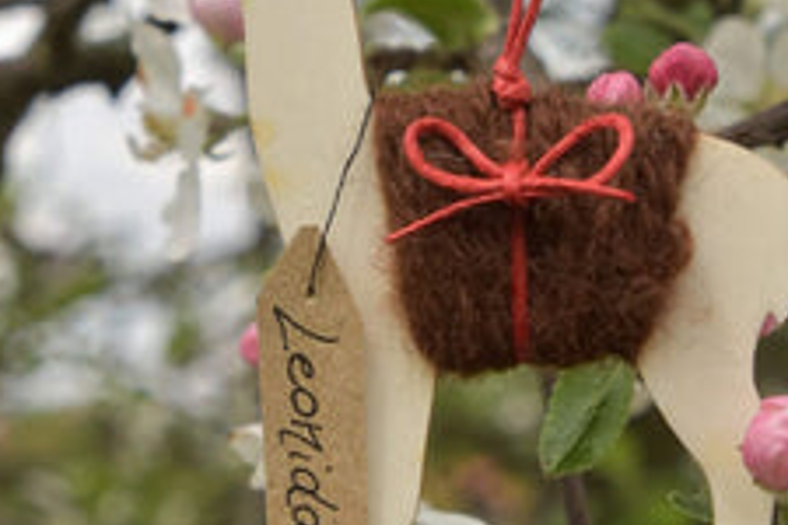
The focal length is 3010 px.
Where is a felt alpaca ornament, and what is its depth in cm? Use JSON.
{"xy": [499, 183], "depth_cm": 34.7}
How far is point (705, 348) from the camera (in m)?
0.348
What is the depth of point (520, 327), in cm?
35.1
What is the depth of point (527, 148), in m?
0.351
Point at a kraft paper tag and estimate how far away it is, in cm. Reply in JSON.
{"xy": [313, 432], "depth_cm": 35.2}
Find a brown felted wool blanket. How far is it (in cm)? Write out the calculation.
Pixel: (562, 229)
Edges: (386, 211), (688, 246)
Apparent span = √((688 - 386)² + (246 - 211)²) = 304 px
Physical span ≈ 3.5 cm
Depth = focal length × physical span / apparent span = 3010 × 3.5 / 304 = 34.7 cm
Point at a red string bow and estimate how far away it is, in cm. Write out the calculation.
Pixel: (513, 169)
Edges: (418, 173), (632, 152)
Apparent span = √((632 - 418)² + (173 - 152)²) = 215 px
Physical span ≈ 2.5 cm
Depth = focal length × physical span / apparent span = 3010 × 2.5 / 215 = 35.0 cm
